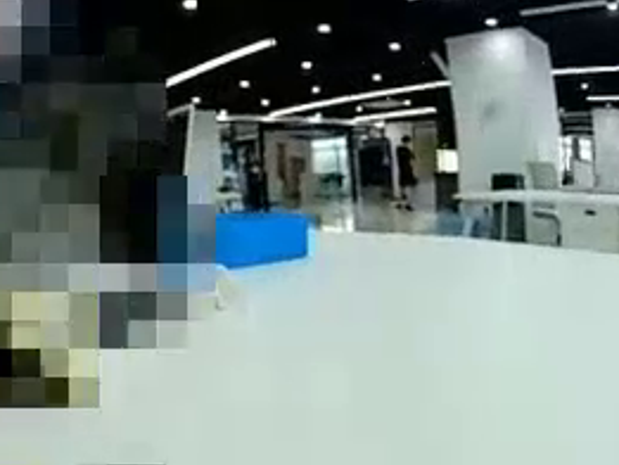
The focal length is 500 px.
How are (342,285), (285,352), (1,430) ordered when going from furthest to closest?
(342,285)
(285,352)
(1,430)

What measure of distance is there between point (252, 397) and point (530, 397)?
219 millimetres

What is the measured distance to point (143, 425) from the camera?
0.317 metres

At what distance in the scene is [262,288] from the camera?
0.754m

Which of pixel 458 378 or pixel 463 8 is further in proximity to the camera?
pixel 463 8

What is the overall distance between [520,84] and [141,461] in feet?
20.376

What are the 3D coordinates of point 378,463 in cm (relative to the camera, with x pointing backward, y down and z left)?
(-27.3, 13.3, -4.7)

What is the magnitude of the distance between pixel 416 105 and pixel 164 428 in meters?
6.346

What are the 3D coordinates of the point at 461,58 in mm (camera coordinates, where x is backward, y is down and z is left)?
(-5881, -2170, -2010)

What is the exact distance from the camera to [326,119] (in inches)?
231.02

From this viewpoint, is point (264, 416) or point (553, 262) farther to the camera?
point (553, 262)

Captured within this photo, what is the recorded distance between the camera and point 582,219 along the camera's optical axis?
2.912 metres

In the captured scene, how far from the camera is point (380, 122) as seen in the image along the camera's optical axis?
19.989 ft

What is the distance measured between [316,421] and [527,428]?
5.91 inches

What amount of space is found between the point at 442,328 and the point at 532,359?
12.2 centimetres

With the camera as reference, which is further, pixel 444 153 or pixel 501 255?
pixel 444 153

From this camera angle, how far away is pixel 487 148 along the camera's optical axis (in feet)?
19.112

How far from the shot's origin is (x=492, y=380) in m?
0.381

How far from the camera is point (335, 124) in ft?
19.397

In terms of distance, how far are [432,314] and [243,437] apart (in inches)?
13.17

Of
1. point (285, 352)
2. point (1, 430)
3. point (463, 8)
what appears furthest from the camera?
point (463, 8)

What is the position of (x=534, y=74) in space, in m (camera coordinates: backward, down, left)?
(-5.616, -1.952, -2.913)

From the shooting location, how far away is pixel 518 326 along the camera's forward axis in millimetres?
515
